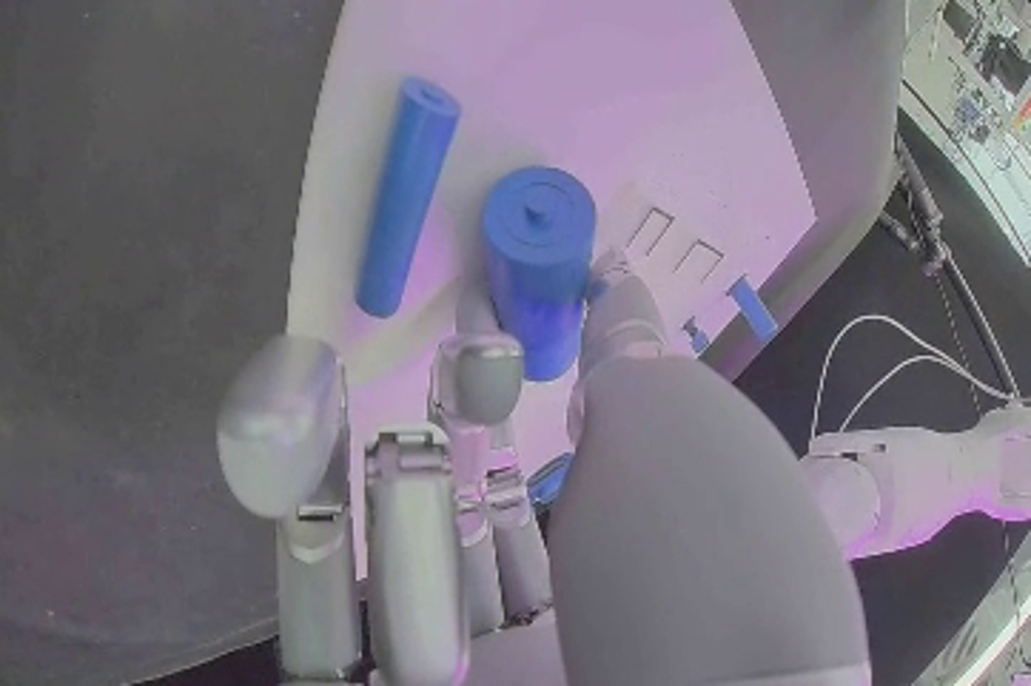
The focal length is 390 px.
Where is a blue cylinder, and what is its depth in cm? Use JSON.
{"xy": [425, 118], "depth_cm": 6.8}
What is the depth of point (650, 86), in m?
0.112
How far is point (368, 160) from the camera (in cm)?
8.0
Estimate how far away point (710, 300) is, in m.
0.280
